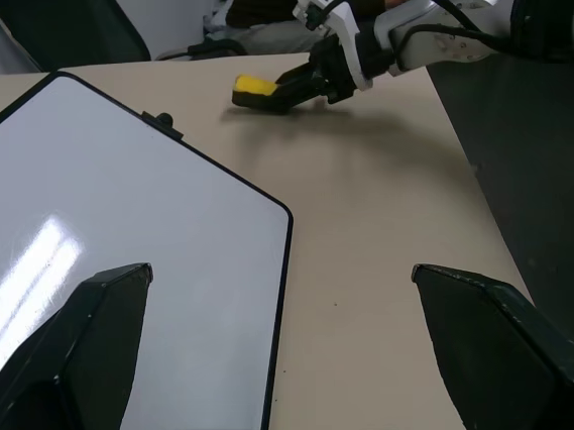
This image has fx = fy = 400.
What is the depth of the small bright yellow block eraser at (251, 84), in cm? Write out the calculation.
Real size ≈ 4.6 cm
Endpoints: (235, 82), (276, 89)
Size in the image = sqrt((276 - 235)^2 + (89 - 82)^2) = 42 px
Distance = focal length * real size / size in the image = 400 * 4.6 / 42 = 43.8 cm
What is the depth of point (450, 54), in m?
0.347
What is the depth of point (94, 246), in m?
0.195
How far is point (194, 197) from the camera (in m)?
0.254
